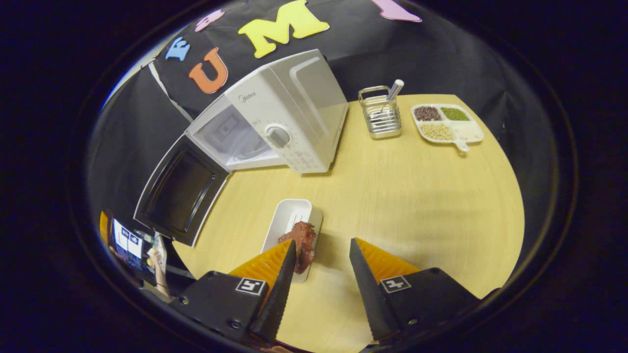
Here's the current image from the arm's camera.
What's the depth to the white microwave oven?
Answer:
7.9 inches
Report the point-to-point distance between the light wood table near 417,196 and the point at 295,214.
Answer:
8.1 inches
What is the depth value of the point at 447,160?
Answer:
8.0 inches
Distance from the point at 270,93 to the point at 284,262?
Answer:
8.4 inches
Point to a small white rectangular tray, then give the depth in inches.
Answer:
289,223, 10.2 inches
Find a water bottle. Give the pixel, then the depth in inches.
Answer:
I can't spot any water bottle.
